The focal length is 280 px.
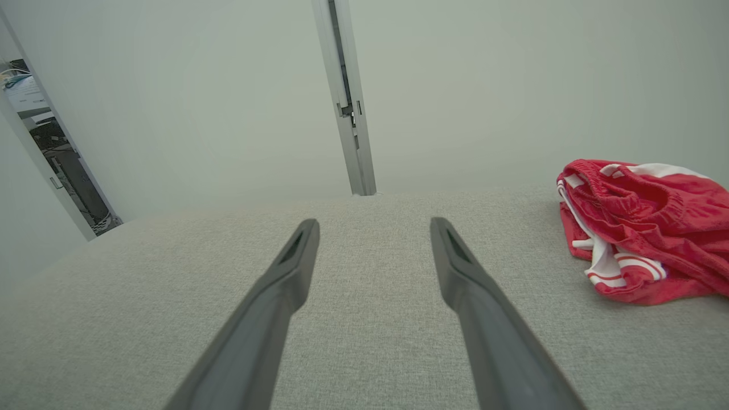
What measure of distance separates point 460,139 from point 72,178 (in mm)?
2118

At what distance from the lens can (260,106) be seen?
0.778m

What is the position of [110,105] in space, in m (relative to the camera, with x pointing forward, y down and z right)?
(0.855, -0.314, -0.800)

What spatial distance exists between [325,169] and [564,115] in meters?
0.622

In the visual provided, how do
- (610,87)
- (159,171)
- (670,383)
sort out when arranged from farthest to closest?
(159,171)
(610,87)
(670,383)

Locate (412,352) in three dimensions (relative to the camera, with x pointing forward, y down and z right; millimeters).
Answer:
(227, 120, 39)

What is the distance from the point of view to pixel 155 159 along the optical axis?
926 mm

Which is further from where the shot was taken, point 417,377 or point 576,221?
point 576,221

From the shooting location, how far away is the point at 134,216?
1.072 meters

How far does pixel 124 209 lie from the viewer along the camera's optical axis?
1.062 meters

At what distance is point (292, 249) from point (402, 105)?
0.679 metres

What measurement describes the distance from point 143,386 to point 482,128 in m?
0.760

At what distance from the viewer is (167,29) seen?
2.362ft

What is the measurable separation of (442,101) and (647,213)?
0.518m

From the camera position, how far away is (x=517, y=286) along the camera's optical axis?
0.266 m

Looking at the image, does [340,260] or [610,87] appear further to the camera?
[610,87]

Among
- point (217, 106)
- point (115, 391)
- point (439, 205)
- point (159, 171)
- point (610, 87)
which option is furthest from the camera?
point (159, 171)

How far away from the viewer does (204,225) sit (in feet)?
1.660

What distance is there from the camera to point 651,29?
54.8cm

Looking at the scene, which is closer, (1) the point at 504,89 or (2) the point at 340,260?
(2) the point at 340,260

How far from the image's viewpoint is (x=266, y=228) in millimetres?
451

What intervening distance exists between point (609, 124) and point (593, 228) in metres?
0.556

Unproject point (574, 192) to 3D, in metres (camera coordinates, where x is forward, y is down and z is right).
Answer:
(0.322, -0.014, 0.243)
